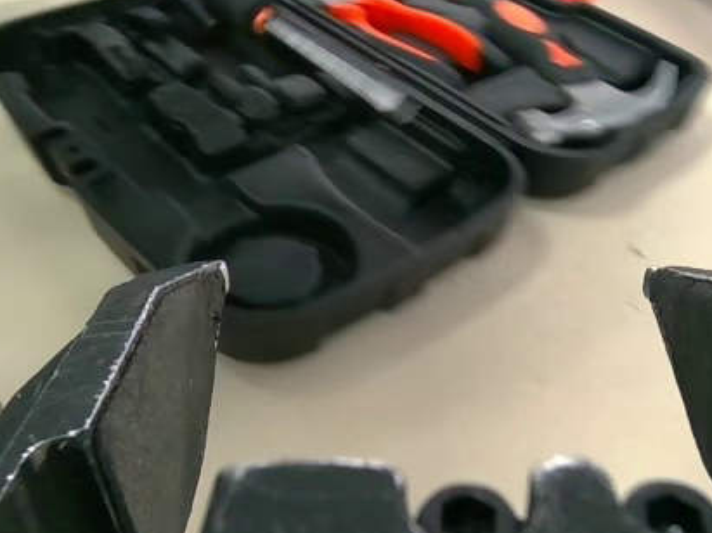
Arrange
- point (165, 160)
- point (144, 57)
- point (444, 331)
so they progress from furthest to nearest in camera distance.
point (144, 57), point (165, 160), point (444, 331)

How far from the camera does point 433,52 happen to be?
35.2 cm

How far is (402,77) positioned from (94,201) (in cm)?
14.7

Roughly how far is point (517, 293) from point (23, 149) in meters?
0.23

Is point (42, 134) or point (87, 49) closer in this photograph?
point (42, 134)

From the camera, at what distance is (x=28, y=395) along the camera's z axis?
64 mm

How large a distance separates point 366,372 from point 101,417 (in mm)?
171

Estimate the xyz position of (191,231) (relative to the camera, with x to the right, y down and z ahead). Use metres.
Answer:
(-0.058, -0.013, 0.248)

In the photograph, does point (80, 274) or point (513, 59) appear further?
point (513, 59)

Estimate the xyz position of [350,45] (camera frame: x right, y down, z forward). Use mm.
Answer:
(-2, -109, 337)

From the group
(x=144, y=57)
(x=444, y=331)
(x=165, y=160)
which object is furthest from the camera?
(x=144, y=57)

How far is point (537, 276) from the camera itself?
0.26 metres

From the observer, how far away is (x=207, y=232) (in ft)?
0.82

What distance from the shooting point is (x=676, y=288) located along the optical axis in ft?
0.31

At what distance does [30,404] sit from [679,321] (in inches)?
3.15

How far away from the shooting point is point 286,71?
0.33 meters

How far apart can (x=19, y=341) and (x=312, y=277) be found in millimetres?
101

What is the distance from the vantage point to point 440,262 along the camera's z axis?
235 millimetres

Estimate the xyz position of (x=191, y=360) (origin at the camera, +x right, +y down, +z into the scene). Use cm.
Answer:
(-2.0, 1.2, 8.8)

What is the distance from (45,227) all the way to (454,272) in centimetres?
16.2

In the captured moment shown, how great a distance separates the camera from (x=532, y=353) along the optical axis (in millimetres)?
235

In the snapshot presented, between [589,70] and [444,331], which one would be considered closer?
[444,331]

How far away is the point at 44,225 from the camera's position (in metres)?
0.28
